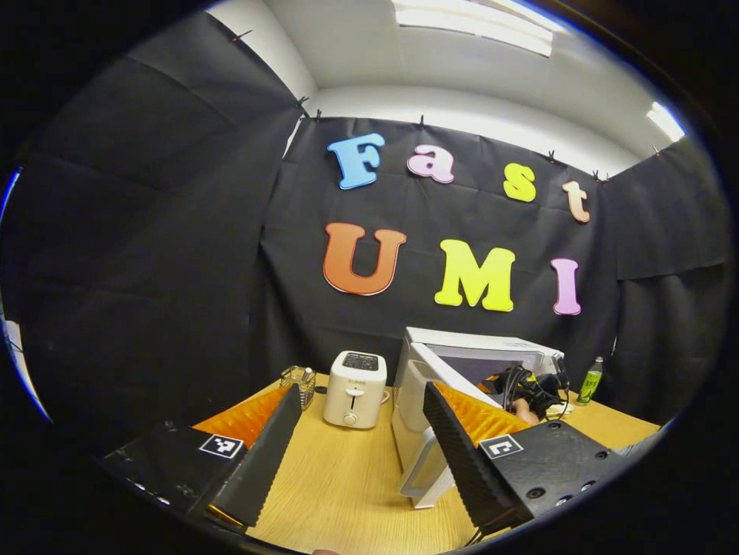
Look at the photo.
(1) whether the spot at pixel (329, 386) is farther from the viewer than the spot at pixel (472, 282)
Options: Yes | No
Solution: No
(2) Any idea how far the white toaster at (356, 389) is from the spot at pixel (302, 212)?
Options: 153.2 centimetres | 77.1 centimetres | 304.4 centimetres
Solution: 77.1 centimetres
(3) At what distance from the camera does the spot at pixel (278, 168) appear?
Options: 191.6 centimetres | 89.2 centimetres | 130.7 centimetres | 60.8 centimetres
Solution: 89.2 centimetres
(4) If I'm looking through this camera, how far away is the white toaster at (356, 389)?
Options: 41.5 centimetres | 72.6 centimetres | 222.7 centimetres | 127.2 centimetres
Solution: 41.5 centimetres
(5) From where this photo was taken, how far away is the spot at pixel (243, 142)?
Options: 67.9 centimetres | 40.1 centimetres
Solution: 67.9 centimetres
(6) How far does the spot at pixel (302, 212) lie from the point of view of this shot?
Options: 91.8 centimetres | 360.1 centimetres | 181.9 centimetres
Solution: 91.8 centimetres
